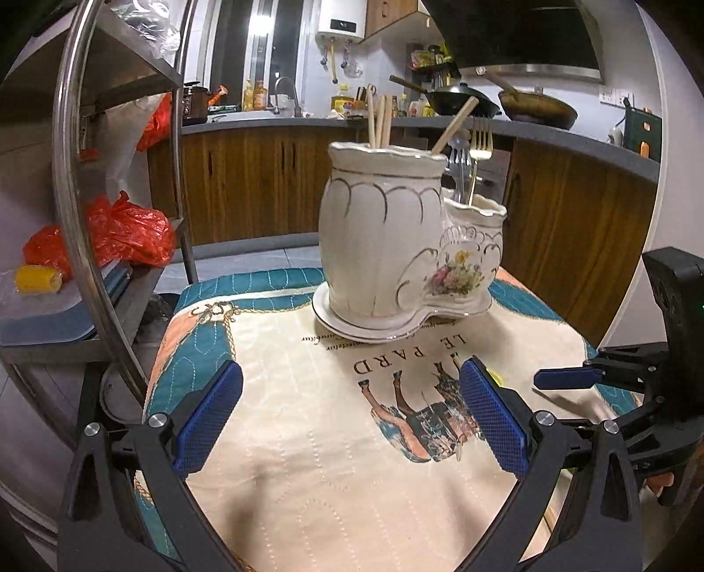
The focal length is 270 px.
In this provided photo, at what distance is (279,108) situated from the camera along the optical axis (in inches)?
59.95

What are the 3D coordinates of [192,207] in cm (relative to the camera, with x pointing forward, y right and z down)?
(126.7, -85.6, -44.3)

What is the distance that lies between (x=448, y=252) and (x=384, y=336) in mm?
79

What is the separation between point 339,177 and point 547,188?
60.5cm

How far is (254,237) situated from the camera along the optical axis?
1.502m

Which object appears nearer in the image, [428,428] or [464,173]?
[428,428]

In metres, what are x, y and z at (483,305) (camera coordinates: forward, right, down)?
(0.243, 0.132, 0.017)

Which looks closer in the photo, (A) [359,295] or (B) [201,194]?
(A) [359,295]

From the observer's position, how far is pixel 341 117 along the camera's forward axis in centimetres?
132.3

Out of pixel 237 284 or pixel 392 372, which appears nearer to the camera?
pixel 392 372

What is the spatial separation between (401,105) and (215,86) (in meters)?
1.368

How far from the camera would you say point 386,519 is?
100mm

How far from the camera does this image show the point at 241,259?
4.797 ft

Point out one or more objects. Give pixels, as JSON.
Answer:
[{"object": "steel shelf rack", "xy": [75, 185]}]

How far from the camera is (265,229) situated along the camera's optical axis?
4.925 feet

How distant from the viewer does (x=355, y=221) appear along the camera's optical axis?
0.162 meters

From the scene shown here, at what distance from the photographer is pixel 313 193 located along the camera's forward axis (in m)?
1.492

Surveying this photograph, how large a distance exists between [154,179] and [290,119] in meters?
0.807
